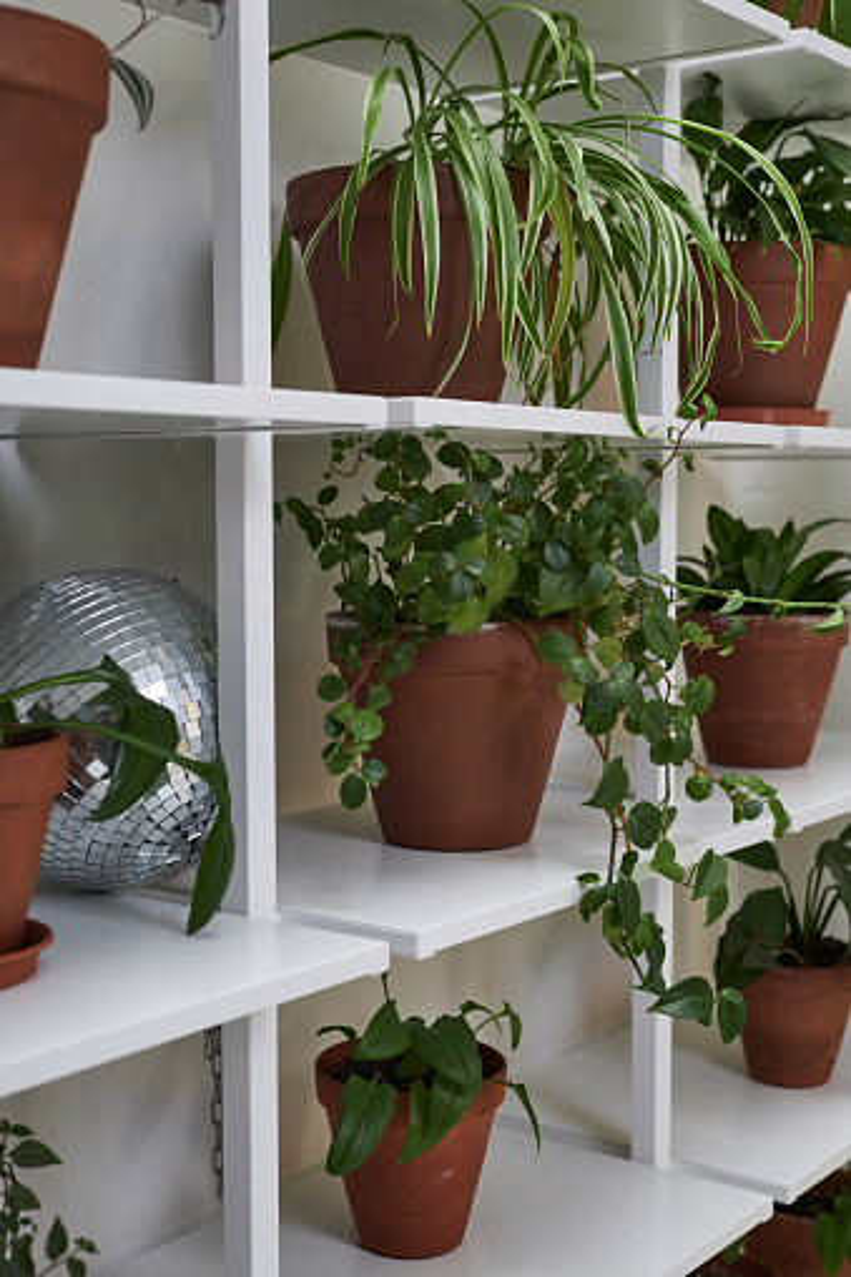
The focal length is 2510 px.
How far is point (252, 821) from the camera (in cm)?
154.0
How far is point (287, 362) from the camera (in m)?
1.87
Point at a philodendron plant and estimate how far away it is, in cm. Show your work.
Position in the image: (518, 575)
Edge pixels: (382, 435), (739, 1027)
Apparent size = sqrt((739 - 382)^2 + (1027 - 435)^2) = 691 px
True size: about 46.9 cm
Distance from the camera = focal length * true size / apparent size = 2510 * 46.9 / 691 = 170.4 cm
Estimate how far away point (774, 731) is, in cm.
211.8
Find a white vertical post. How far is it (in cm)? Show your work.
Position in the image: (648, 781)
Edge pixels: (656, 1165), (663, 66)
Apparent size = sqrt((663 - 656)^2 + (1165 - 66)^2) = 1099 px
True size: about 84.1 cm
Distance from the camera = focal length * true size / apparent size = 2510 * 84.1 / 1099 = 192.1 cm
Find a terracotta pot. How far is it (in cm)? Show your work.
Position in the image: (468, 741)
Edge pixels: (433, 849), (508, 623)
Apparent size = sqrt((508 - 433)^2 + (849 - 623)^2) = 238 px
True size: about 16.5 cm
Distance from the camera = focal length * true size / apparent size = 2510 * 16.5 / 238 = 174.0 cm
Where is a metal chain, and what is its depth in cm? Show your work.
Position in the image: (217, 1102)
Edge pixels: (214, 1027), (219, 1197)
Apparent size = sqrt((219 - 214)^2 + (1197 - 1027)^2) = 170 px
True size: about 12.1 cm
Distance from the camera = focal length * true size / apparent size = 2510 * 12.1 / 170 = 178.7 cm
